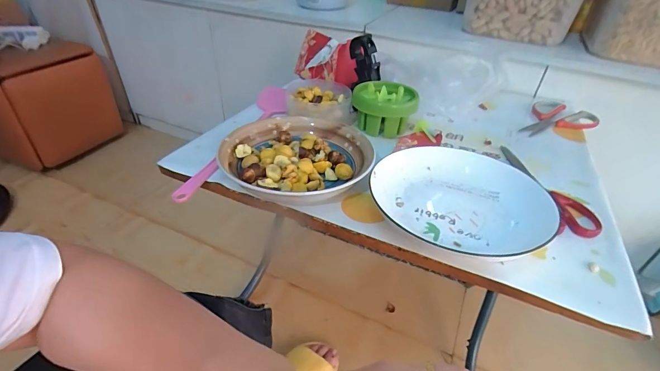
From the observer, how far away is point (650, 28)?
62.5 cm

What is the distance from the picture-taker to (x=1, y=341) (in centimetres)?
22.8

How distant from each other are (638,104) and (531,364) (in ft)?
1.873

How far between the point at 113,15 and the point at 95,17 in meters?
0.097

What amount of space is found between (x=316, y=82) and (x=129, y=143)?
0.949 meters

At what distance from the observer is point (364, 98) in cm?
55.8

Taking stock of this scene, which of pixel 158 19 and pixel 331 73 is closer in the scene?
pixel 331 73

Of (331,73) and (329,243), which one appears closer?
(331,73)

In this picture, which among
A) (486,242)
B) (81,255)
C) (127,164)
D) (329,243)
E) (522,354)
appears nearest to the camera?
(81,255)

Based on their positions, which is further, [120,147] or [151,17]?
[120,147]

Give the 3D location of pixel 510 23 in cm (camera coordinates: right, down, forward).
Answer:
(38.1, -34.3, 73.1)

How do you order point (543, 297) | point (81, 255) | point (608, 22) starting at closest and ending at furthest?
point (81, 255) < point (543, 297) < point (608, 22)

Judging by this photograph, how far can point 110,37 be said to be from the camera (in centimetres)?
118.6

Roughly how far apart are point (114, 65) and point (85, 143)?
30.8 centimetres

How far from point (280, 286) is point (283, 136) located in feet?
1.670

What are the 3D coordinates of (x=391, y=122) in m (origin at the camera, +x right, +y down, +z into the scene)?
(0.097, -0.099, 0.547)

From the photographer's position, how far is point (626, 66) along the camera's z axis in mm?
673

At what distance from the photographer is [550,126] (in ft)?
2.021

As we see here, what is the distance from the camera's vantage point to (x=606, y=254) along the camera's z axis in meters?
0.365

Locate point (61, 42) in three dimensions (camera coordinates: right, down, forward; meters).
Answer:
(-0.910, -0.484, 1.173)

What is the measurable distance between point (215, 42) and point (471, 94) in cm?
83.1

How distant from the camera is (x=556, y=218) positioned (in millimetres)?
350

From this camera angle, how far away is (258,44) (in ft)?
3.405
